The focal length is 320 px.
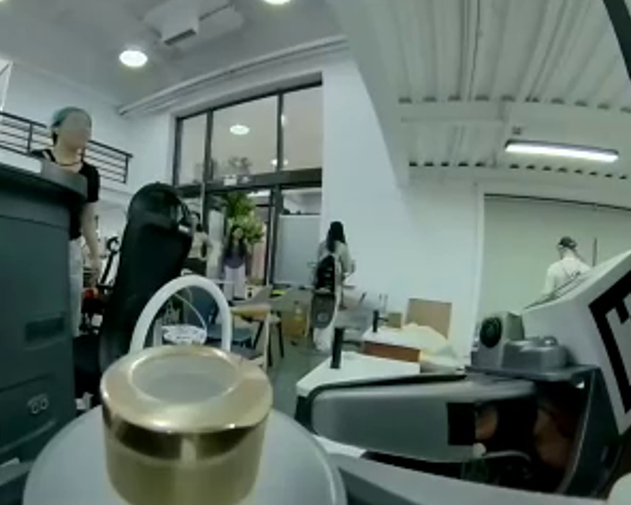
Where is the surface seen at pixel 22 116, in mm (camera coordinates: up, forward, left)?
(2595, 3780, 4551)

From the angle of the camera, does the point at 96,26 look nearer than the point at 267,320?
No

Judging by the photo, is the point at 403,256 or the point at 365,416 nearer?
the point at 365,416

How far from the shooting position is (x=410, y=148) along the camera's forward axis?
4.540 meters

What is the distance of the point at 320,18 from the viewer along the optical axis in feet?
16.202

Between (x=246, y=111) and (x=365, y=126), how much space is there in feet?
7.936

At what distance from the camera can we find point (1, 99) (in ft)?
11.132

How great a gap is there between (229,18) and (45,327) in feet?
19.206

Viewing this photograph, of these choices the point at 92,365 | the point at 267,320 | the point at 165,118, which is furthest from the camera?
the point at 165,118

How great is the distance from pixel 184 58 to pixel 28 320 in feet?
22.046

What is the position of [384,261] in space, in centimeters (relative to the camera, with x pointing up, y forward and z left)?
(-12.0, 521.0, -105.7)

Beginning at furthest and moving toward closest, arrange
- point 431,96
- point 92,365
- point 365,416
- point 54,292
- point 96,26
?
point 96,26
point 431,96
point 92,365
point 54,292
point 365,416

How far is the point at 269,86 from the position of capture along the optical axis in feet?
19.551

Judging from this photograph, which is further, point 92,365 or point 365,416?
point 92,365

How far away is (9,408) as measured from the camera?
1.124 feet

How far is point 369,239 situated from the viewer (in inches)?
208.34

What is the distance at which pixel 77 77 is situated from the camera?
15.413 feet

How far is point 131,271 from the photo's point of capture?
2.882ft

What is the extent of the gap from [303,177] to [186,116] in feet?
10.041

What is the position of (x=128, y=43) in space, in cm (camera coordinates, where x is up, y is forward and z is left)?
(387.7, 466.3, 289.4)

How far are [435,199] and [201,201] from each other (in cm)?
428.1

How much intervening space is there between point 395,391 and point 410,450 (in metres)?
0.026

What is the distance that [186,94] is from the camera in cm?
606.7
